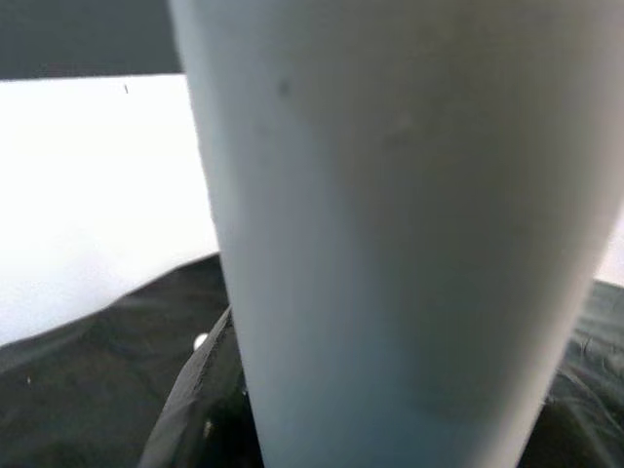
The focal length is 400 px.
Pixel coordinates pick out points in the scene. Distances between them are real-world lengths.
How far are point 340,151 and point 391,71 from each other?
0.011 m

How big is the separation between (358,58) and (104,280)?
0.593m

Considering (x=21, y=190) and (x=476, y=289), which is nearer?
(x=476, y=289)

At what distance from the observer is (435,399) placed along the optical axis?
0.052 metres

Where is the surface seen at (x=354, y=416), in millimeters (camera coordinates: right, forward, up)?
(5, 54, -25)

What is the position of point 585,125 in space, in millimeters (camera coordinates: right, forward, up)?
(35, 52, 14)

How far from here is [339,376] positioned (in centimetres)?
5.4

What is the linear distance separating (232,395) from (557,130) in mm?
58

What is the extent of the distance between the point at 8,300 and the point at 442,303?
1.892 feet

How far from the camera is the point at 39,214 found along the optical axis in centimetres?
47.1

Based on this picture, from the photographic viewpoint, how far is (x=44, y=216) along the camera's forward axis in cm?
47.6

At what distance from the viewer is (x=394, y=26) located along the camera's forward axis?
46mm

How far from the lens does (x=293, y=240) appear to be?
5.4cm

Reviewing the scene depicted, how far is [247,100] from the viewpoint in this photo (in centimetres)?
6.1

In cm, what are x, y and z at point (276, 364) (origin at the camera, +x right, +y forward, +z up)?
(-0.6, 5.9, -1.9)

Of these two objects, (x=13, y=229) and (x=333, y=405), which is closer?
(x=333, y=405)

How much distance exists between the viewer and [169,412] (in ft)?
0.220

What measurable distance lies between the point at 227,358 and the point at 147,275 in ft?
1.925

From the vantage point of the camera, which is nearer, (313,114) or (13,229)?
(313,114)

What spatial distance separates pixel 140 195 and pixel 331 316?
56.5cm

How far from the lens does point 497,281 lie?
0.051 metres
